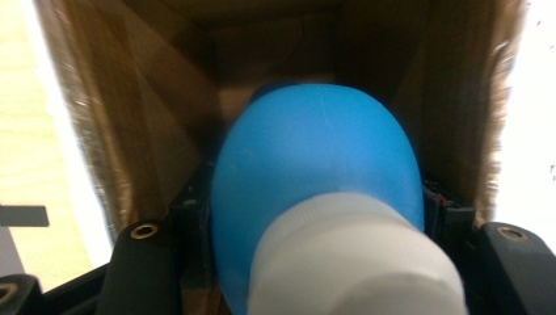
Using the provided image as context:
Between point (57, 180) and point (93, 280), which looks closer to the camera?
point (93, 280)

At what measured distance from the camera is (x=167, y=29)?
4.07 inches

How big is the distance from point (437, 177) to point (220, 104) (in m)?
0.17

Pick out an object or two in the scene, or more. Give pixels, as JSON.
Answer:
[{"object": "white cap", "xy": [356, 252]}]

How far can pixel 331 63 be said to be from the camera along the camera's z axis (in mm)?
212

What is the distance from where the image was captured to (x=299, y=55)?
0.693ft

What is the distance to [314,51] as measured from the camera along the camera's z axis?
0.21m

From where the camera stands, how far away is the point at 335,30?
0.669 feet

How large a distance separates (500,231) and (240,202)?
0.06 m

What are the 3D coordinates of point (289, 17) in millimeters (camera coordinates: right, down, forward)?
(8, -99, 201)

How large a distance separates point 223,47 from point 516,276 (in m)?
0.20

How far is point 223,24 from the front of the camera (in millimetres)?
189

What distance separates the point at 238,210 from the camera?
72 mm

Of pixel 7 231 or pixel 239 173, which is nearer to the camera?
pixel 239 173

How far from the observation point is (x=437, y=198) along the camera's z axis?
7.8cm

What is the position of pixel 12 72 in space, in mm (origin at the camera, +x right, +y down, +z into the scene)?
(-215, -69, 229)

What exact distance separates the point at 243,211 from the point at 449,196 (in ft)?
0.19

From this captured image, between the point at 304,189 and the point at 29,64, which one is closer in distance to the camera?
the point at 304,189
